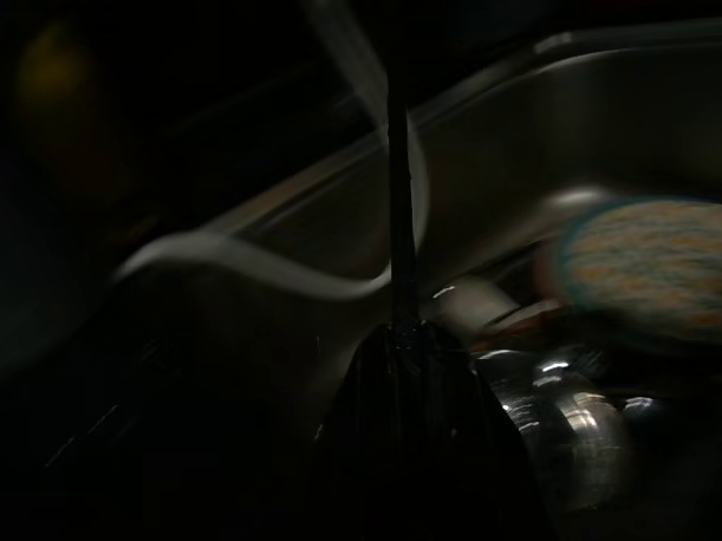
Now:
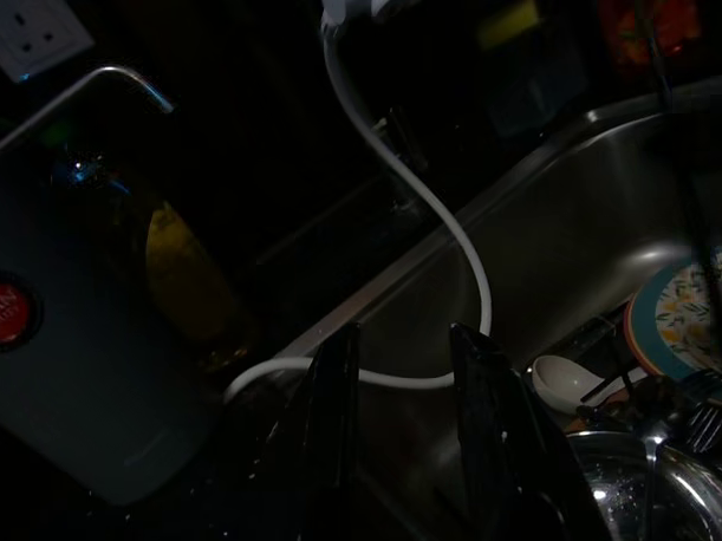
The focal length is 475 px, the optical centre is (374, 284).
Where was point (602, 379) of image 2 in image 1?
[516, 305]
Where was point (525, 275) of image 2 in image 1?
[457, 196]
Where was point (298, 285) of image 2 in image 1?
[214, 166]
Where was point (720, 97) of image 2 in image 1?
[676, 44]
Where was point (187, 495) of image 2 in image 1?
[61, 378]
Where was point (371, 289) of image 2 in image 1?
[298, 183]
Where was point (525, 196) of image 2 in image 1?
[472, 112]
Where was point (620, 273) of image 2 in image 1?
[544, 210]
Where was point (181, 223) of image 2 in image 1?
[73, 59]
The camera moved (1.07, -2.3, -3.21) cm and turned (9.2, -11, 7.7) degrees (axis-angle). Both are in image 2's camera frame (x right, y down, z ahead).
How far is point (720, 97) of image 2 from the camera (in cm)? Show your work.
Same point in image 1: (676, 44)
Lens distortion: small
Without the rotation = (676, 44) rotated by (-9.2, 11, -7.7) degrees = (757, 61)
Shift in x = 757 - 720 = 37 px
Pixels from centre = 757 - 374 = 383 px
Depth = (focal length * move right - pixels from centre * move ahead) / shift = (475 * 1.07 - 383 * (-3.21)) / 37 = (508.25 - (-1229.43)) / 37 = 1737.68 / 37 = 47.0 cm
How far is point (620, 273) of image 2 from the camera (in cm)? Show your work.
Same point in image 1: (544, 210)
Lens distortion: small
Without the rotation = (544, 210) rotated by (-9.2, 11, -7.7) degrees = (644, 254)
Shift in x = 644 - 620 = 24 px
Pixels from centre = 644 - 374 = 270 px
Depth = (focal length * move right - pixels from centre * move ahead) / shift = (475 * 1.07 - 270 * (-3.21)) / 24 = (508.25 - (-866.7)) / 24 = 1374.95 / 24 = 57.3 cm
